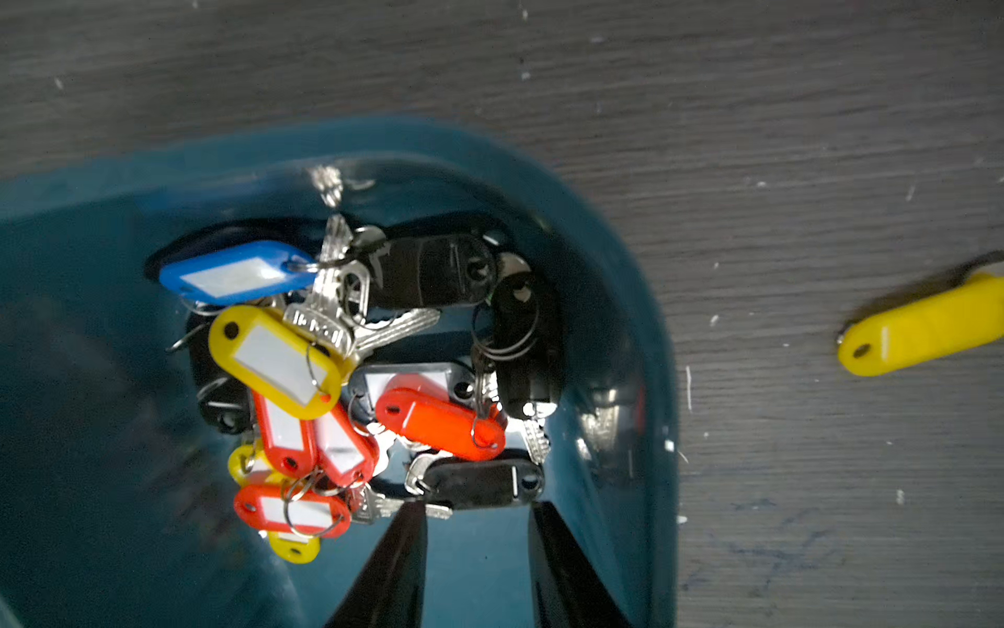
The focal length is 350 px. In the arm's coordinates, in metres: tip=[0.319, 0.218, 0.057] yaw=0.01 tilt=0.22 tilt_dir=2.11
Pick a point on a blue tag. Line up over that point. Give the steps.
Blue tag: pixel (242, 273)
Where the gripper would land: (500, 451)
Gap right in the image: about -0.077 m
Gap up in the image: about 0.057 m
Image right, in the arm's axes = (cos(yaw), sin(yaw)) = (cos(0.01), sin(0.01)) = (1.000, 0.010)
Image up, in the arm's axes = (-sin(yaw), cos(yaw)) = (-0.010, 1.000)
Move = gap right * image right + gap up * image up = -0.077 * (1.000, 0.010) + 0.057 * (-0.010, 1.000) = (-0.078, 0.056) m
Goal = tip + move = (0.319, 0.218) + (-0.078, 0.056) = (0.241, 0.274) m
Length of the move = sqrt((-0.078)^2 + 0.056^2) = 0.096 m
Lined up already (within 0.02 m)? 0.096 >= 0.02, so no
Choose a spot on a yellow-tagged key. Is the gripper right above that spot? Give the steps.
Yellow-tagged key: pixel (255, 347)
Where the gripper would land: (500, 451)
Gap right in the image: about -0.080 m
Gap up in the image: about 0.033 m
Image right, in the arm's axes = (cos(yaw), sin(yaw)) = (cos(0.01), sin(0.01)) = (1.000, 0.010)
Image up, in the arm's axes = (-sin(yaw), cos(yaw)) = (-0.010, 1.000)
Move = gap right * image right + gap up * image up = -0.080 * (1.000, 0.010) + 0.033 * (-0.010, 1.000) = (-0.080, 0.032) m
Goal = tip + move = (0.319, 0.218) + (-0.080, 0.032) = (0.239, 0.250) m
Length of the move = sqrt((-0.080)^2 + 0.032^2) = 0.086 m
Lined up (within 0.02 m)? 0.086 >= 0.02, so no
